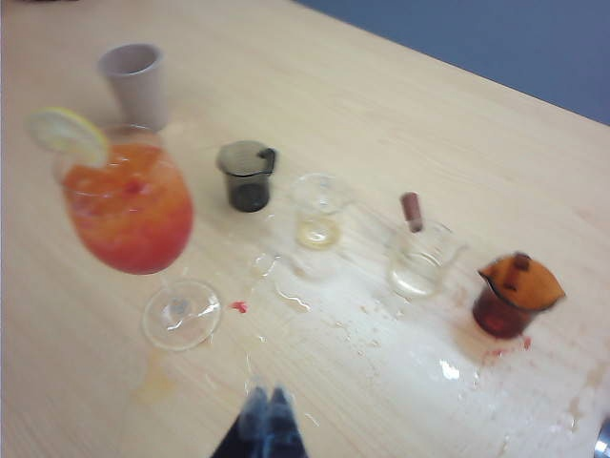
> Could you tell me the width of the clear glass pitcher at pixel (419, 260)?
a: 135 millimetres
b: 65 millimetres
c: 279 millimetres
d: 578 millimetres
b: 65 millimetres
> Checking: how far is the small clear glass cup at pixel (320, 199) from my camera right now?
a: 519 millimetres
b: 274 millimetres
a: 519 millimetres
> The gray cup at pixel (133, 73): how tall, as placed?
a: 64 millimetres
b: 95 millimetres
b: 95 millimetres
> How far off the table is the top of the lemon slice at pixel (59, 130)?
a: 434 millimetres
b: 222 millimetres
b: 222 millimetres
